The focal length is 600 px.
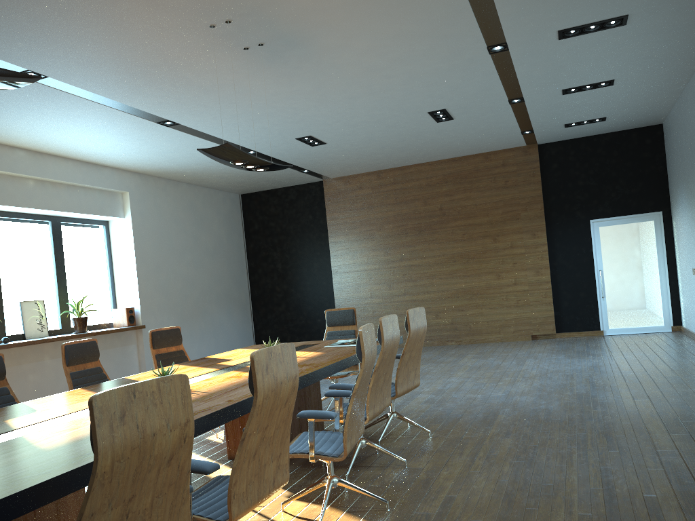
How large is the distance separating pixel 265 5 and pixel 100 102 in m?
2.86

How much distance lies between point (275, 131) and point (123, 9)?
160 inches

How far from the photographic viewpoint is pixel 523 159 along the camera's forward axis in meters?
11.5

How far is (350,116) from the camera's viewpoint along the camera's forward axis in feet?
27.4

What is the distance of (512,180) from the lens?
11541mm

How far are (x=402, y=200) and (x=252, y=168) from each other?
23.4 ft

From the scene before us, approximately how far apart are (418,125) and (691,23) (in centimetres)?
390

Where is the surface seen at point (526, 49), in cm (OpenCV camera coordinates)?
(192, -256, 646)

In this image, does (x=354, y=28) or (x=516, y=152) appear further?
(x=516, y=152)

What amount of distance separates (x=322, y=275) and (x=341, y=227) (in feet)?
3.71

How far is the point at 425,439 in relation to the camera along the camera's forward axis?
5114 millimetres

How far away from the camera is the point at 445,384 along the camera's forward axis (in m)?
7.65

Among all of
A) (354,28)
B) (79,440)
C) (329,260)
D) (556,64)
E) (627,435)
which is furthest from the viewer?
(329,260)

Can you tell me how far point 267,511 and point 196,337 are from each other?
8.34 m

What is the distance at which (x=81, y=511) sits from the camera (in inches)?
68.9

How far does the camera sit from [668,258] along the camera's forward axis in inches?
423

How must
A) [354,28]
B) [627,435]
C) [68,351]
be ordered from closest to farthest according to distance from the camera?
[627,435] → [68,351] → [354,28]

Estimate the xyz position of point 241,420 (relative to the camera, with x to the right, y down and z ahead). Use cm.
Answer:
(-89, 111, 505)

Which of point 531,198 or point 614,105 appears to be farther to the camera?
point 531,198

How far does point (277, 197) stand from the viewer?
13.4m

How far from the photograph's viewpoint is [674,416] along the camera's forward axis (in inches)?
201

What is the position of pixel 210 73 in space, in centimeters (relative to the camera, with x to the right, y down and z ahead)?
(-143, -224, 627)

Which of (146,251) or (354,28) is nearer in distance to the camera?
(354,28)
